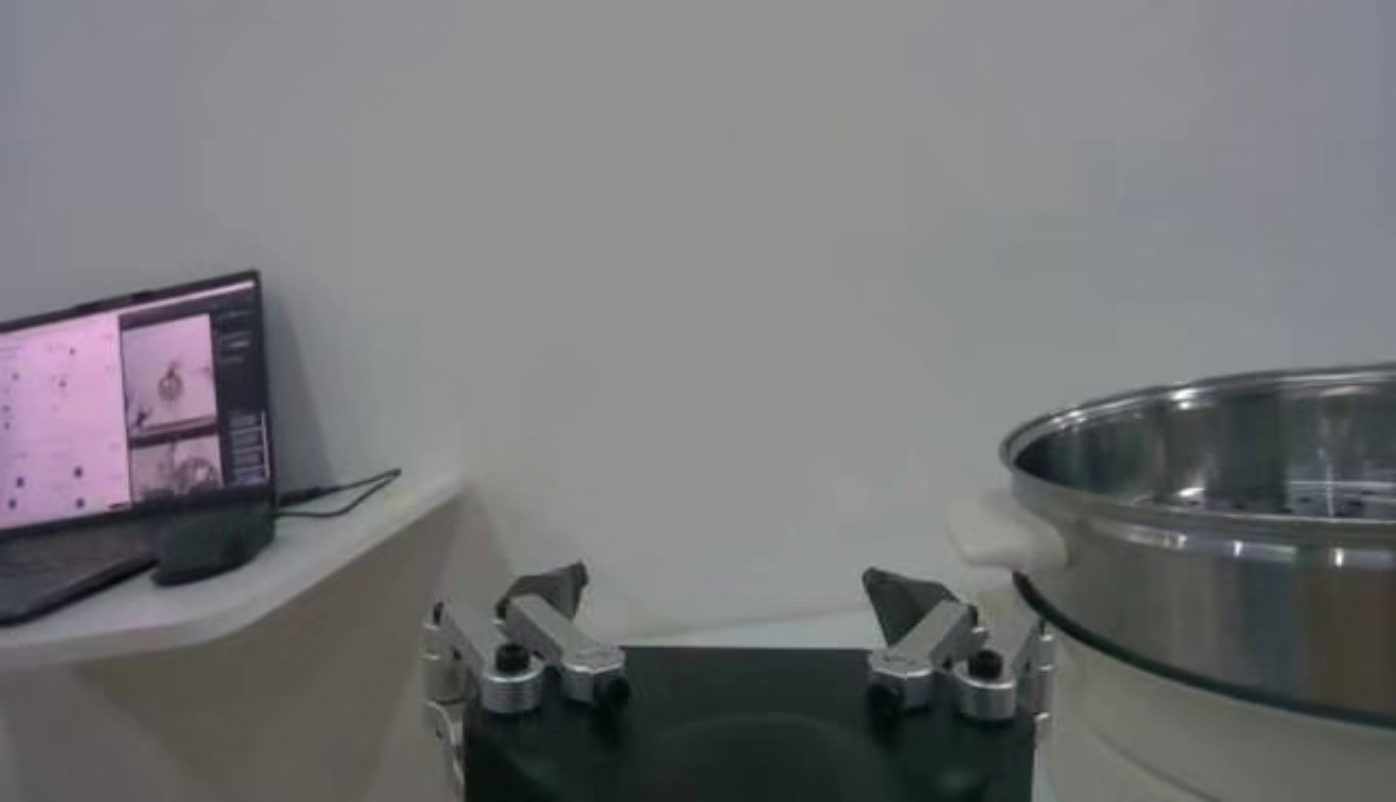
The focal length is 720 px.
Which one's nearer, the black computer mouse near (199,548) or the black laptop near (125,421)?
black computer mouse
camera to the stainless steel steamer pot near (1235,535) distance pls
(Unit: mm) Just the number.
260
